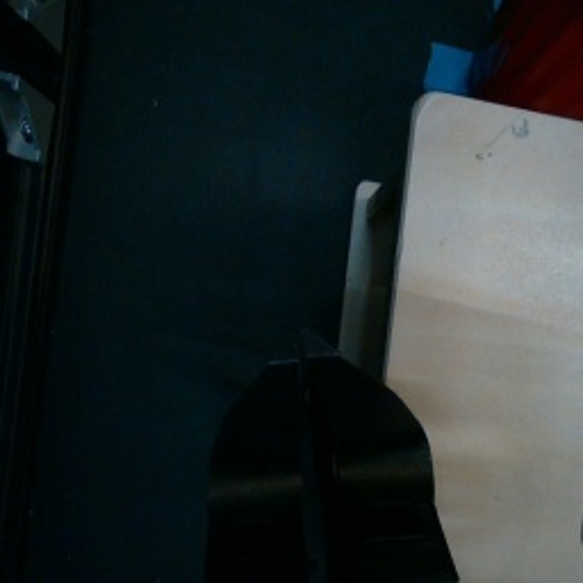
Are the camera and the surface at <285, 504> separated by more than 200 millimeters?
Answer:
No.
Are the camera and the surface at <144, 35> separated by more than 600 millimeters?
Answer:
No.
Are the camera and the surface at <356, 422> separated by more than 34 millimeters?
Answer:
Yes.
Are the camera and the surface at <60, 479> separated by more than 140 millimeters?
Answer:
Yes.
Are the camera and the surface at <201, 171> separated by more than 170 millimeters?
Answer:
Yes.
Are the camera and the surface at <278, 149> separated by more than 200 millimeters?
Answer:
Yes.
